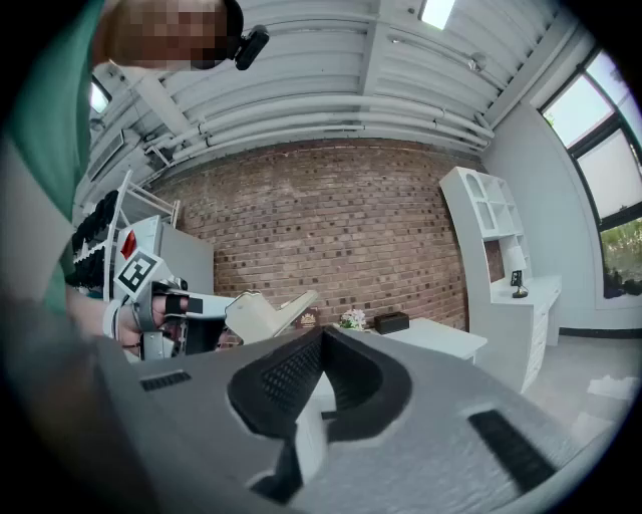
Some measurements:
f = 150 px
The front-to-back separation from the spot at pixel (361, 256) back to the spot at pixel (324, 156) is nineteen centimetres.
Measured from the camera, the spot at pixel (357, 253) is one hundred fifteen centimetres away.
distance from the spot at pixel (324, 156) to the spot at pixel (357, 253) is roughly one hundred centimetres
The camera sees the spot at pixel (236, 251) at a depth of one hundred fifteen centimetres.
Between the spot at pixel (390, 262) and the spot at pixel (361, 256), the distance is twenty-four centimetres.
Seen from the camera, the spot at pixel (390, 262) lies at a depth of one hundred thirteen centimetres.
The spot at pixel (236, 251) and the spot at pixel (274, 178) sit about seventy-four centimetres from each other.
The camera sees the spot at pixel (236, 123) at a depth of one hundred six centimetres.
